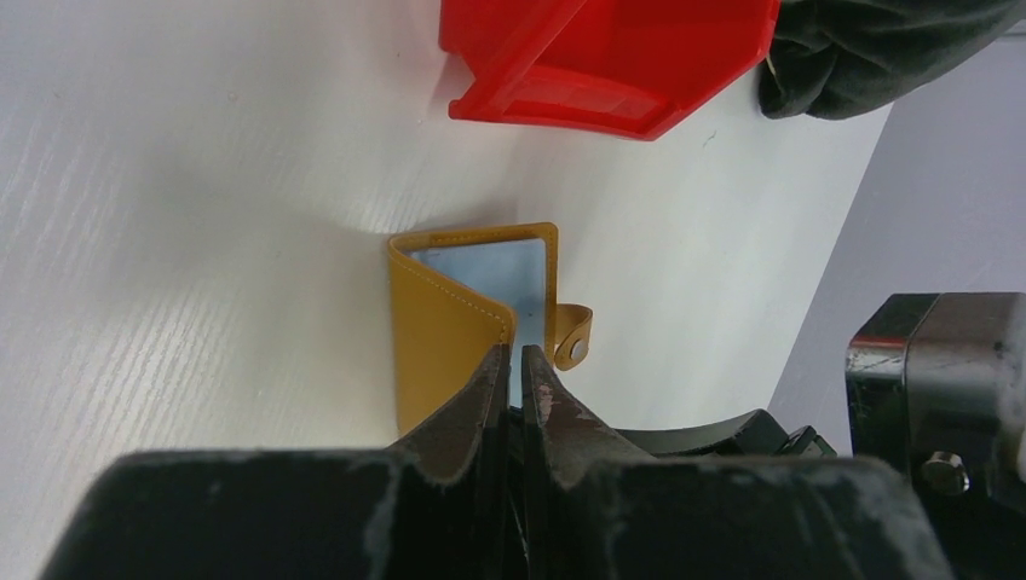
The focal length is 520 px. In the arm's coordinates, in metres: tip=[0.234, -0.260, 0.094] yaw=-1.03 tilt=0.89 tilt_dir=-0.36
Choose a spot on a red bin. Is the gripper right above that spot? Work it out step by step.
Red bin: pixel (668, 54)
Spot straight below the gripper: (446, 322)
Gap right in the image: about 0.136 m
Gap up in the image: about 0.085 m
Image right, in the arm's axes = (cos(yaw), sin(yaw)) = (cos(-1.03), sin(-1.03)) = (0.515, -0.857)
Image up, in the arm's axes = (-sin(yaw), cos(yaw)) = (0.857, 0.515)
Move = gap right * image right + gap up * image up = 0.136 * (0.515, -0.857) + 0.085 * (0.857, 0.515) = (0.143, -0.073) m
Target = tip + move = (0.234, -0.260) + (0.143, -0.073) = (0.377, -0.333) m
Distance to move = sqrt(0.143^2 + (-0.073)^2) = 0.161 m
Lined up (within 0.02 m)? 0.161 >= 0.02, so no
